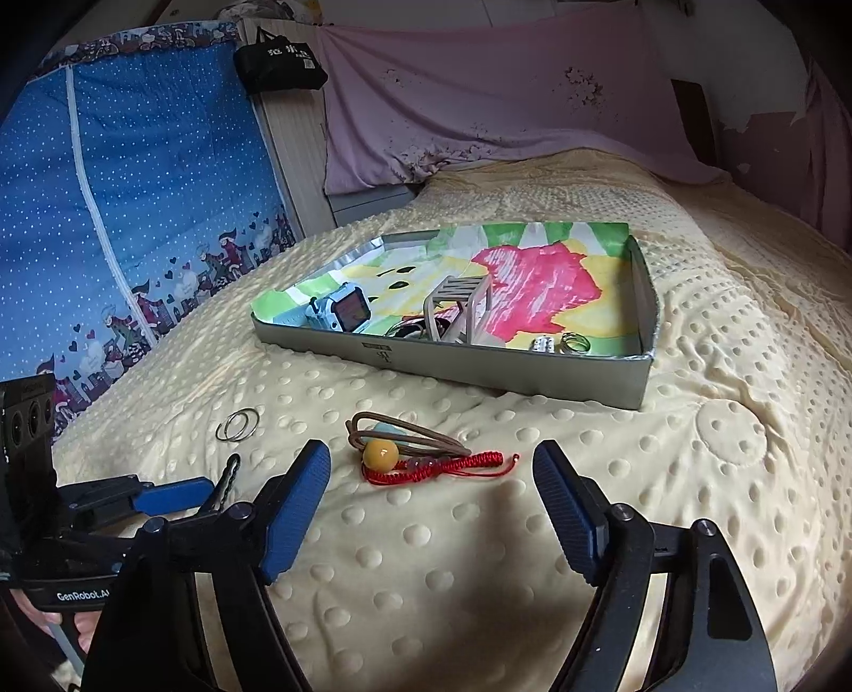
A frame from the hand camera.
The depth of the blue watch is 266 mm.
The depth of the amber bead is 154 mm.
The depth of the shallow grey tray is 194 mm.
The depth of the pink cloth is 1151 mm.
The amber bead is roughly 18 mm across.
